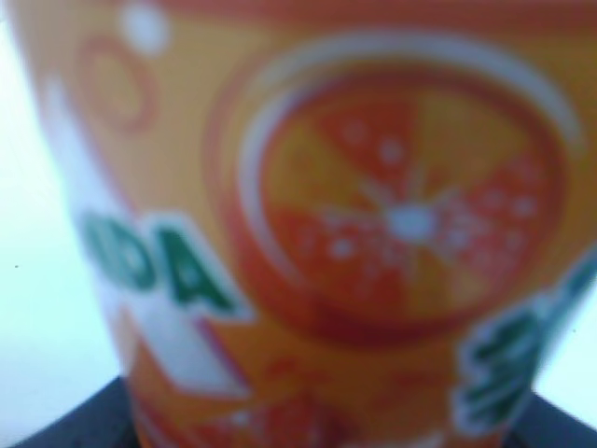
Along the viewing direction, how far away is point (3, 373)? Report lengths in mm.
about 178 millimetres
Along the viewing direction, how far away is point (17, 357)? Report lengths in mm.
about 185 millimetres
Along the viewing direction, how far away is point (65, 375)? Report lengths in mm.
about 181 millimetres
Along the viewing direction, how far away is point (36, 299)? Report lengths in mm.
about 210 millimetres
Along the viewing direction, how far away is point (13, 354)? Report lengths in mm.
about 186 millimetres
